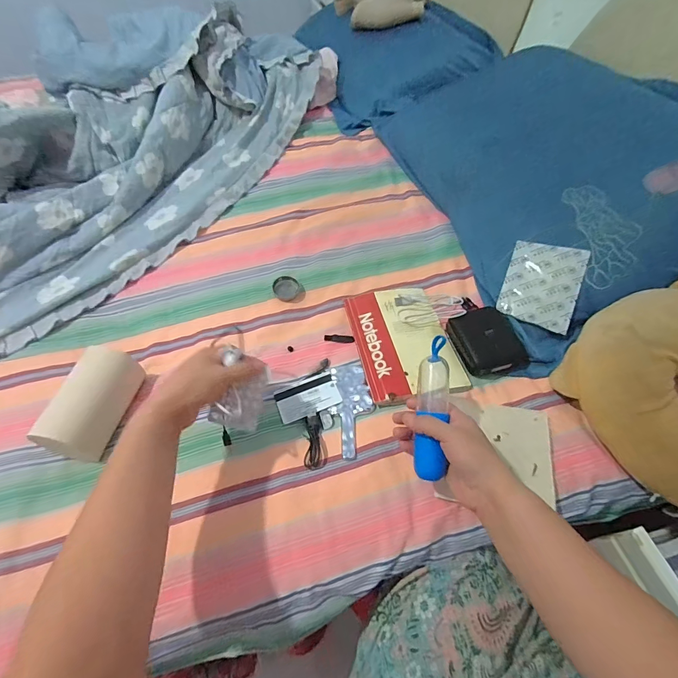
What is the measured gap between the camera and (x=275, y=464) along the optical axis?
0.46 m

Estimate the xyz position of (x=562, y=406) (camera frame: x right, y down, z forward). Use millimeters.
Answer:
(299, 90, 494)

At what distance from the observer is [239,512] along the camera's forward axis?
0.43m

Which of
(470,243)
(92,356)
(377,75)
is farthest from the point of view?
(377,75)

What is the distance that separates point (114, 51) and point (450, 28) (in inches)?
34.17

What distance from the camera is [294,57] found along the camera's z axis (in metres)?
0.96

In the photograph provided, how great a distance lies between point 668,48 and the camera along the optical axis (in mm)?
712

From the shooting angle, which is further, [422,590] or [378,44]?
[378,44]

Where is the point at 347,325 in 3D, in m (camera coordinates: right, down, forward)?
(0.013, -0.021, 0.579)

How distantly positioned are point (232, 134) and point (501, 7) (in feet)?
2.65

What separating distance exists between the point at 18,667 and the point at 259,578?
226 mm

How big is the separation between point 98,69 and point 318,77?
504 mm

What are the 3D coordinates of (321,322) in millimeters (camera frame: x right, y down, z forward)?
(-27, -26, 589)

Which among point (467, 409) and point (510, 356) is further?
point (510, 356)

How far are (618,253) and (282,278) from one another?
50.8 cm

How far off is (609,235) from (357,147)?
604 millimetres

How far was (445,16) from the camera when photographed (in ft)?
3.50

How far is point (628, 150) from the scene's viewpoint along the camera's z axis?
22.34 inches

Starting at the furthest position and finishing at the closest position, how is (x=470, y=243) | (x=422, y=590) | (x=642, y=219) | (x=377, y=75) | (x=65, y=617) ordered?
(x=377, y=75)
(x=470, y=243)
(x=642, y=219)
(x=422, y=590)
(x=65, y=617)

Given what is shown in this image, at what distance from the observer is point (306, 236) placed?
2.300ft

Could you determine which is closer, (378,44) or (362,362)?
(362,362)

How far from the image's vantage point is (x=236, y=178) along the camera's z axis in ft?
2.62

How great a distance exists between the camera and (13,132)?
656 mm
